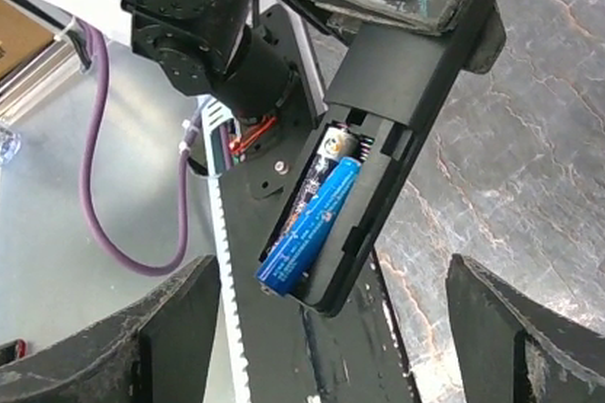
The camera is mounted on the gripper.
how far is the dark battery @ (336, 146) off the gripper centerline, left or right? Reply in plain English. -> Should be 2 millimeters right.
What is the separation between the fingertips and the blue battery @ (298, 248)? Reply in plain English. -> Around 10 millimeters to the blue battery @ (298, 248).
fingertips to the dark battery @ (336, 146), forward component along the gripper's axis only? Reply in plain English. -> Looks like 34 millimeters.
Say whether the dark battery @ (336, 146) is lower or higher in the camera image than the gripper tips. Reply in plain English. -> In the camera image, the dark battery @ (336, 146) appears higher than the gripper tips.
